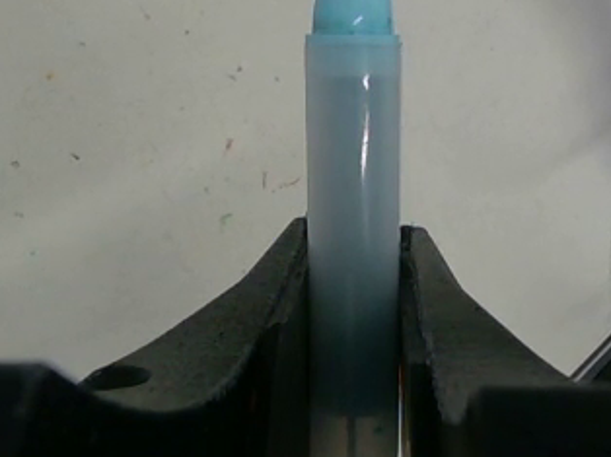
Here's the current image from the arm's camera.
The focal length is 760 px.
How far off is the point at column 113, row 88 from whoever took this picture (cm)? Round it. around 38 cm
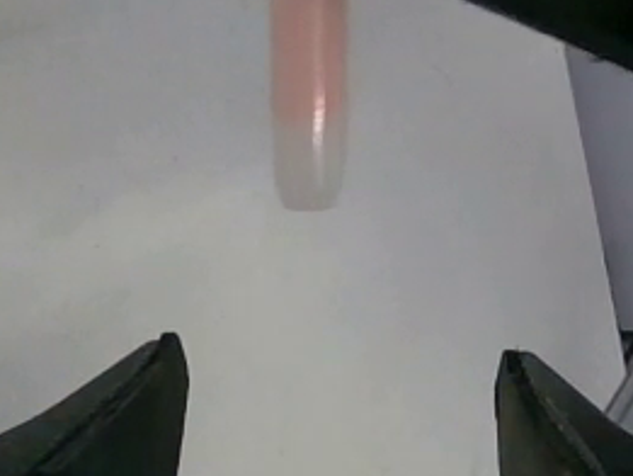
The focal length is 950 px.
How far off is the point at column 168, row 91 from whoever took this picture (cm)? Round it. around 34 cm
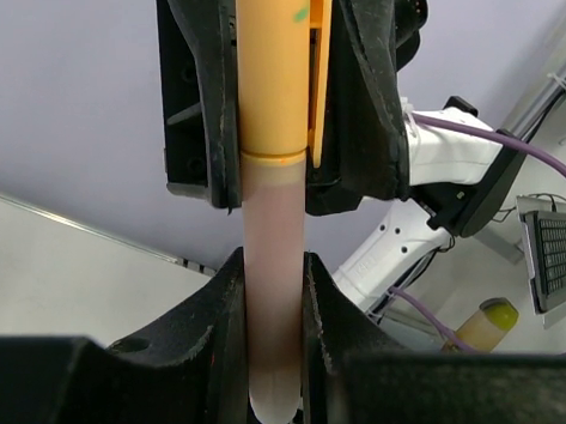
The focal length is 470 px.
How far off is the point at column 417, row 22 from whoever took this picture (cm)? Round it. around 25 cm
